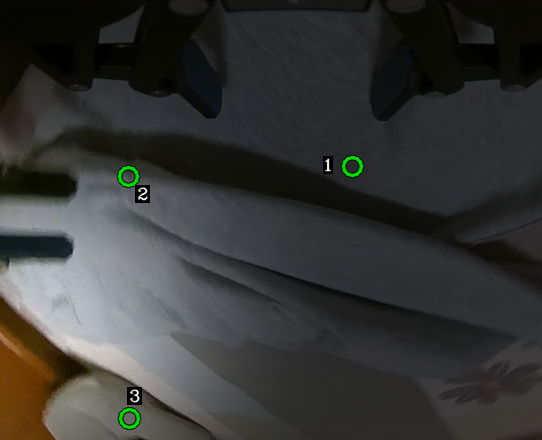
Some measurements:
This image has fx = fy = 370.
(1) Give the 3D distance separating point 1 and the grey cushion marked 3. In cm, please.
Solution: Approximately 68.3 centimetres.
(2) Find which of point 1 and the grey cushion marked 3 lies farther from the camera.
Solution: The grey cushion marked 3.
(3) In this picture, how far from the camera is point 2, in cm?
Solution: Approximately 20.9 centimetres.
